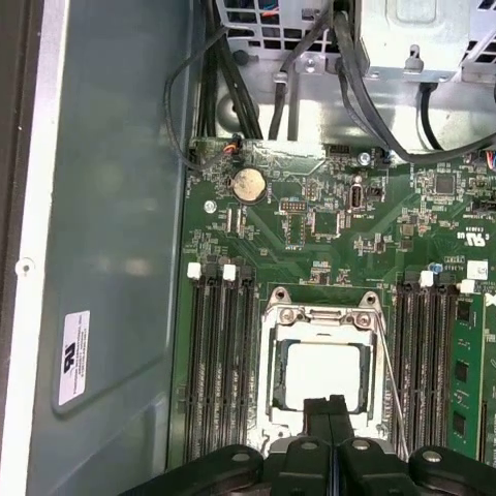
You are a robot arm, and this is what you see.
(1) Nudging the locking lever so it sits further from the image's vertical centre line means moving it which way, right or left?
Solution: right
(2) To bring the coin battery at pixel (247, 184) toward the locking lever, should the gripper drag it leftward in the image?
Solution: no
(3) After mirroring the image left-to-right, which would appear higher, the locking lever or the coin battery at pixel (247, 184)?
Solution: the coin battery
